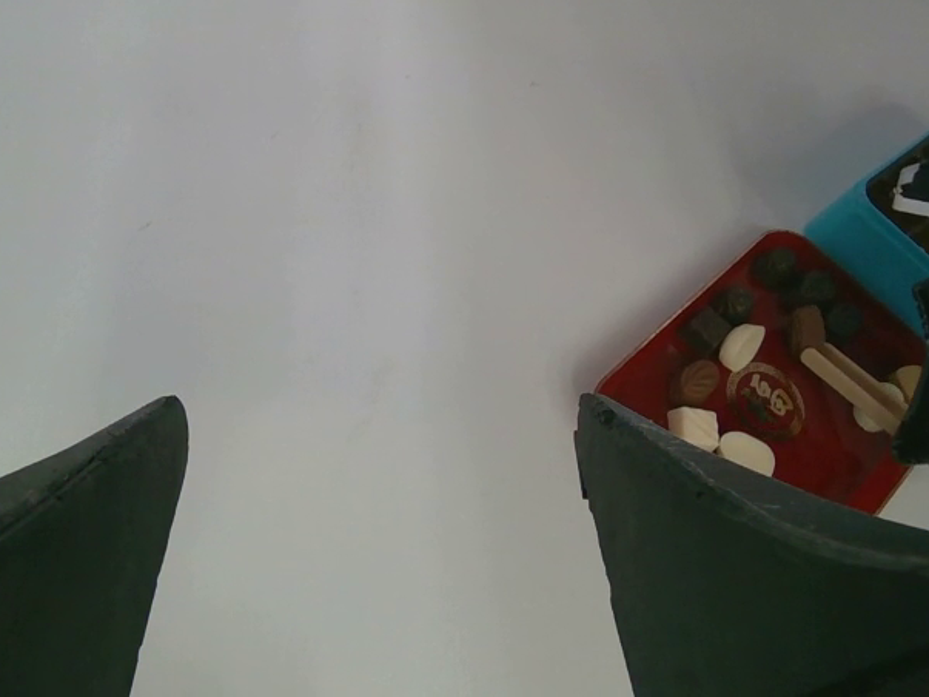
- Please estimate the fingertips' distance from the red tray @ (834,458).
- 40.8 cm
